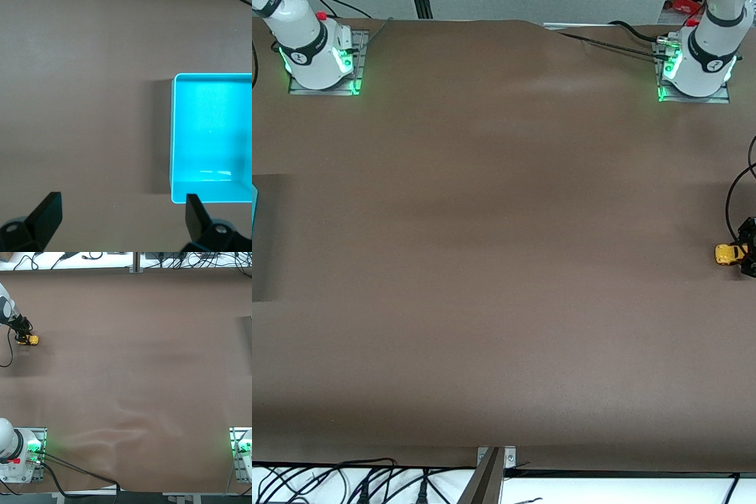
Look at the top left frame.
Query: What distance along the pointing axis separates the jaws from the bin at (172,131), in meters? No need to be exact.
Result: 0.40 m along the approach axis.
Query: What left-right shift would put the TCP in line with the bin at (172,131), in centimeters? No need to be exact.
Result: My estimate is 10 cm right.
